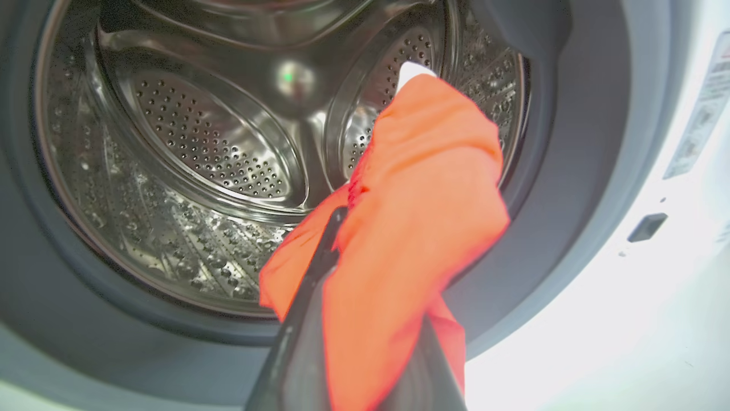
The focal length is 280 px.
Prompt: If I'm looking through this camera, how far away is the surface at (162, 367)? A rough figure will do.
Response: 0.17 m

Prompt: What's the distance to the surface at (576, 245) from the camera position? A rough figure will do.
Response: 0.18 m

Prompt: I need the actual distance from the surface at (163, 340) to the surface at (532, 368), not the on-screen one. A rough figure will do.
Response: 0.31 m

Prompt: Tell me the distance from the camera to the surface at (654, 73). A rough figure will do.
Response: 0.11 m

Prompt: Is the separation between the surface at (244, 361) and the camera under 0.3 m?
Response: yes

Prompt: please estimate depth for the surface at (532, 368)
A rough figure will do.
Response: 0.26 m

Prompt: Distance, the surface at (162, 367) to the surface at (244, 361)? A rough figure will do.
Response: 0.06 m

